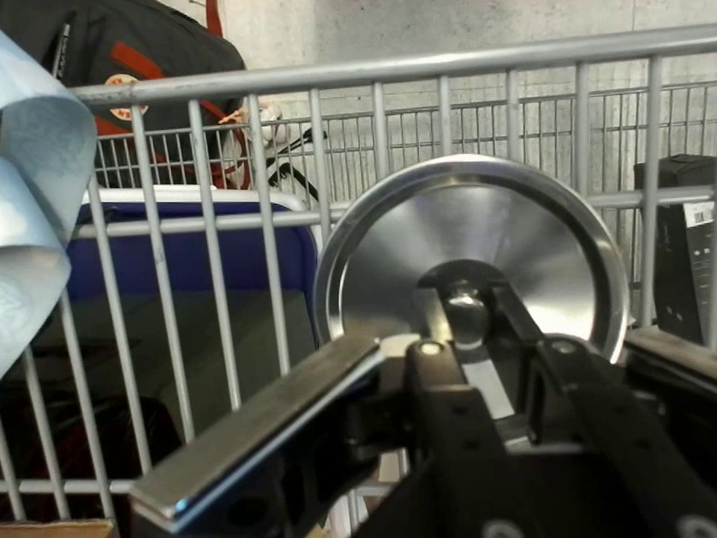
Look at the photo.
Could you work out the distance between point column 466, row 26 and the polished metal lid near column 470, row 231?
~71.9 centimetres

Need depth of the polished metal lid near column 470, row 231 from the camera.
~17.3 centimetres

please estimate depth for point column 407, row 37
~81.1 centimetres

What's the camera-distance offset of point column 688, row 120 beyond point column 578, row 443?
~62.6 centimetres

Point column 466, row 26 is how far from the camera?
~79.4 centimetres

I want the one farther from the camera, point column 540, row 124 or point column 28, row 154.
Point column 540, row 124

